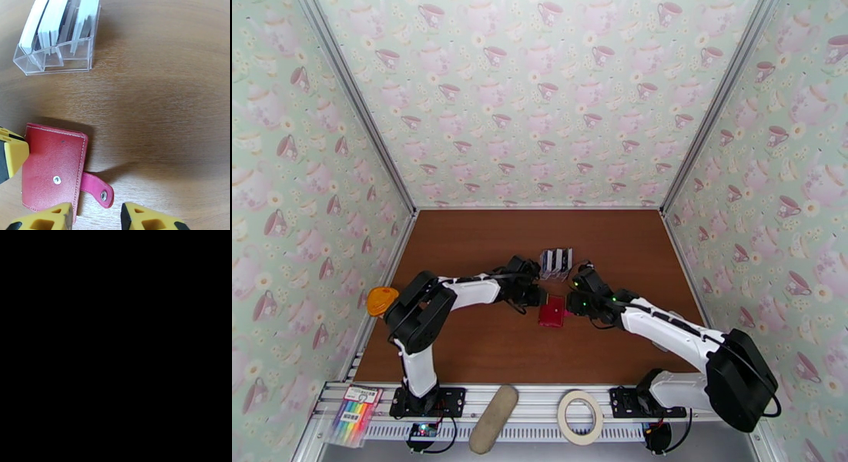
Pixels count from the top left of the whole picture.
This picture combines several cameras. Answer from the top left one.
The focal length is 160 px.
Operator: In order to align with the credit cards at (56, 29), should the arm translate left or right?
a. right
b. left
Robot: b.
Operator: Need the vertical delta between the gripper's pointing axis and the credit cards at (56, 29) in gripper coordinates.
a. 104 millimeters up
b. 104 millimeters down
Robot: a.
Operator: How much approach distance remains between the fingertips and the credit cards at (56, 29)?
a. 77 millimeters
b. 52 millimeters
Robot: a.
